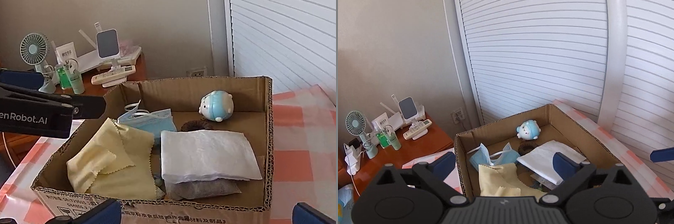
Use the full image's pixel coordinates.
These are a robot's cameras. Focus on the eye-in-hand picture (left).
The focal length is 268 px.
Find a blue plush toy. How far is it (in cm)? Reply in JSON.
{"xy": [217, 107], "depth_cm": 38.1}
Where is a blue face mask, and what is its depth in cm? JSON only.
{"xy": [152, 119], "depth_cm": 36.6}
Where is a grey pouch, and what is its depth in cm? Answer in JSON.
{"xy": [202, 189], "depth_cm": 28.7}
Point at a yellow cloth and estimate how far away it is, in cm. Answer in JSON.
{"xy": [113, 161], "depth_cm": 29.0}
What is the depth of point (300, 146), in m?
0.362
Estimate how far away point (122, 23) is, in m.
0.874
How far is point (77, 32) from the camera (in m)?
0.838
